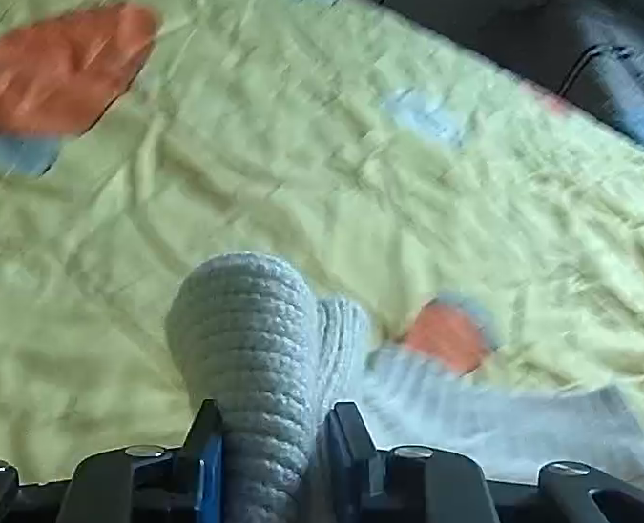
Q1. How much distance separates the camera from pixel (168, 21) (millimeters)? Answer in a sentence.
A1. The estimated depth of pixel (168, 21) from the camera is 494 mm.

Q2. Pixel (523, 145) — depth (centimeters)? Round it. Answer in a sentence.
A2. The camera sees pixel (523, 145) at a depth of 62 cm.

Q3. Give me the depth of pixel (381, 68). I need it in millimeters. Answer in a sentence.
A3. Measured from the camera, pixel (381, 68) is 598 mm away.

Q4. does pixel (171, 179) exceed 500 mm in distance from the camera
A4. no

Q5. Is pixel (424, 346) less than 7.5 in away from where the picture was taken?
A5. no

